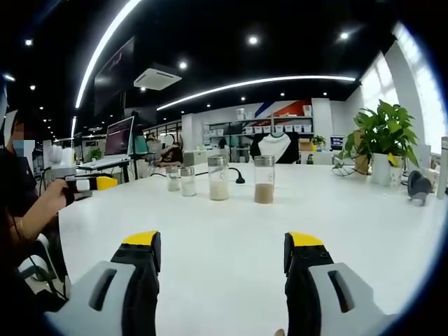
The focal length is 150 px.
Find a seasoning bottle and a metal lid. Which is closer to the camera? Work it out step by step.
Seasoning bottle: at (218, 178), depth ~ 40.2 cm
Metal lid: at (263, 160), depth ~ 35.7 cm
Compare the depths: 35.7 < 40.2
Closer: metal lid
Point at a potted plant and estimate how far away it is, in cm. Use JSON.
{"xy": [319, 141], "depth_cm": 251.0}
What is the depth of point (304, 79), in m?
3.340
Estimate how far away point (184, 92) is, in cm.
432.0
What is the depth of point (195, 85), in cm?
387.9
